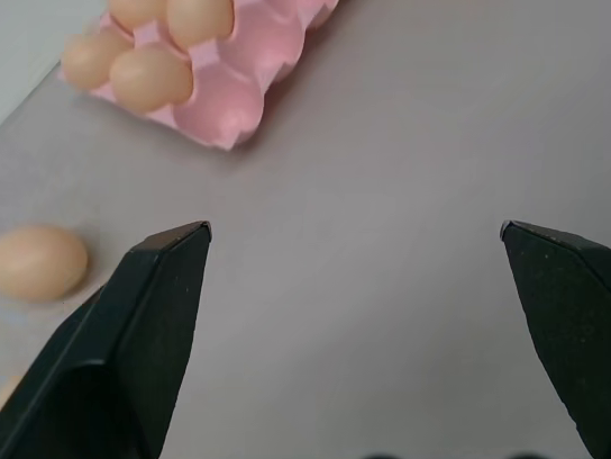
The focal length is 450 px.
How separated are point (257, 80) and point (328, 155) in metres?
0.056

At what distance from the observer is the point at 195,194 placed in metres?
0.251

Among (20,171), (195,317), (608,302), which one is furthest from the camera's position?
(20,171)

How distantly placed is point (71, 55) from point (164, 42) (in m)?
0.052

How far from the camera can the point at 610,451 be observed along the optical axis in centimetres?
6.7

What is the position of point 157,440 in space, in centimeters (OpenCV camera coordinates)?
(-2.4, 3.4, 7.3)

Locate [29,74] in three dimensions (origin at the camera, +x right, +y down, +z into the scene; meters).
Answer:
(-0.196, -0.110, 0.312)

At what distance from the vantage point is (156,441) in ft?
0.237

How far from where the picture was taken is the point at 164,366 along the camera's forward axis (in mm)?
74

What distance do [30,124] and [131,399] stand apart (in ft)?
0.988

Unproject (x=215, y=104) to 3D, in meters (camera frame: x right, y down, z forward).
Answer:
(-0.051, -0.071, 0.247)

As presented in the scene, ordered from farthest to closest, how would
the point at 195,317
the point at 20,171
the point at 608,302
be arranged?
the point at 20,171 > the point at 195,317 > the point at 608,302

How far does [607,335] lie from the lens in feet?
0.224

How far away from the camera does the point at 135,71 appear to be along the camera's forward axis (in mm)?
232

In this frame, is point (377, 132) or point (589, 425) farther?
point (377, 132)

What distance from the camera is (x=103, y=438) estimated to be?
64 mm

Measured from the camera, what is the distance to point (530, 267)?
0.094m

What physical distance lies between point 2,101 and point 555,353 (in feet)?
1.183

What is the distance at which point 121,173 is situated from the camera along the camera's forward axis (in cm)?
26.7

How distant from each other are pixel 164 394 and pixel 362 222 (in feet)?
0.527

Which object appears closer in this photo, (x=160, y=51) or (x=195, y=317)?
(x=195, y=317)

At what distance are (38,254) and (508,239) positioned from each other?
0.208 meters

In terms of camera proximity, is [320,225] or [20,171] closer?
[320,225]
